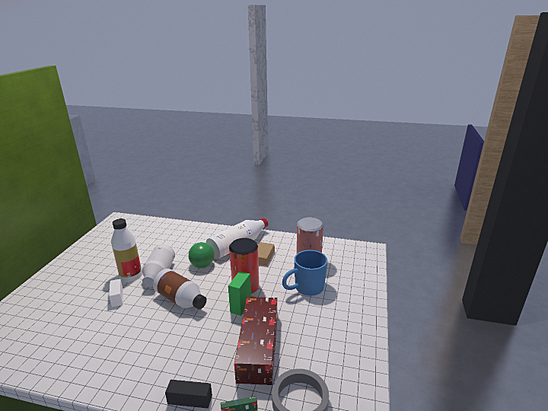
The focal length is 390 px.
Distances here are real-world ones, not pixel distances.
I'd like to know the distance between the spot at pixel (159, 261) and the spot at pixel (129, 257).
7 centimetres

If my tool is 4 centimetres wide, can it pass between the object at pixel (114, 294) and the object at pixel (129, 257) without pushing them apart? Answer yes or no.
No

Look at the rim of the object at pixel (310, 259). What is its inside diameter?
7 centimetres

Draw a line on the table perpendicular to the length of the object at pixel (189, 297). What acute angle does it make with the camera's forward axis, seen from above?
37°

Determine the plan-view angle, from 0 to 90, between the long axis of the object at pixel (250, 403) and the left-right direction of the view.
11°

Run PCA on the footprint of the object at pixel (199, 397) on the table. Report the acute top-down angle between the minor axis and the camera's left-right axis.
83°

